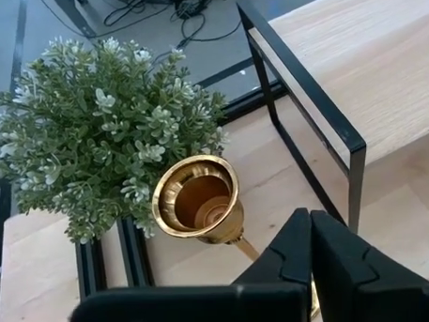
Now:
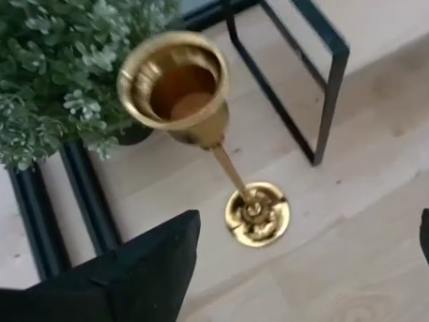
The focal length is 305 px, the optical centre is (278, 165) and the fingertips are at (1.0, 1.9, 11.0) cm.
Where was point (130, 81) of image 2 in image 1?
[158, 198]
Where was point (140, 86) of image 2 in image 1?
[167, 200]
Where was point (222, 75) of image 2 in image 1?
[232, 185]
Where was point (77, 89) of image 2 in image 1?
[133, 177]
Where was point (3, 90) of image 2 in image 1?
[78, 178]
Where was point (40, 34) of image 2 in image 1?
[110, 134]
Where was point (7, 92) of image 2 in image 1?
[80, 180]
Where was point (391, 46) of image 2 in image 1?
[414, 134]
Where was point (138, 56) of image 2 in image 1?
[165, 176]
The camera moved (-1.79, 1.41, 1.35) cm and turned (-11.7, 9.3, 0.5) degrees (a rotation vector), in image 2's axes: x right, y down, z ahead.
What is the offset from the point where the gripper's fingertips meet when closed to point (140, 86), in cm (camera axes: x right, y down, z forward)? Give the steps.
In image 1: (167, 200)
Lens distortion: small
With the camera's turn undone = (167, 200) rotated by (11.7, -9.3, -0.5) degrees = (107, 139)
Parallax in y = 139 - 86 = 53 px
Pixels from centre = 139 - 165 = -26 px
Depth = (focal length · move down - pixels from centre · move ahead) / parallax = (305 · 1.41 - (-26) · 1.35) / 53 = (430.05 - (-35.1)) / 53 = 465.15 / 53 = 8.8 cm
Right of the camera = (x - centre x) · depth / focal length = (140 - 278) · 8.8 / 305 = -4.0 cm
Down from the camera = (y - centre y) · depth / focal length = (86 - 165) · 8.8 / 305 = -2.3 cm
Offset = (right, down, depth) - fingertips = (-4.0, -2.3, 8.8) - (1.0, 1.9, 11.0) = (-5.0, -4.2, -2.2) cm
Between the fingers? no
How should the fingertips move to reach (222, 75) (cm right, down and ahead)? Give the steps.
In image 1: (232, 185)
Lens distortion: small
With the camera's turn undone = (232, 185) rotated by (11.7, -9.3, -0.5) degrees = (179, 122)
Parallax in y = 122 - 75 = 47 px
Pixels from centre = 122 - 165 = -43 px
Depth = (focal length · move down - pixels from centre · move ahead) / parallax = (305 · 1.41 - (-43) · 1.35) / 47 = (430.05 - (-58.05)) / 47 = 488.1 / 47 = 10.4 cm
Right of the camera = (x - centre x) · depth / focal length = (222 - 278) · 10.4 / 305 = -1.9 cm
Down from the camera = (y - centre y) · depth / focal length = (75 - 165) · 10.4 / 305 = -3.1 cm
Offset = (right, down, depth) - fingertips = (-1.9, -3.1, 10.4) - (1.0, 1.9, 11.0) = (-2.9, -5.0, -0.6) cm
Between the fingers? no
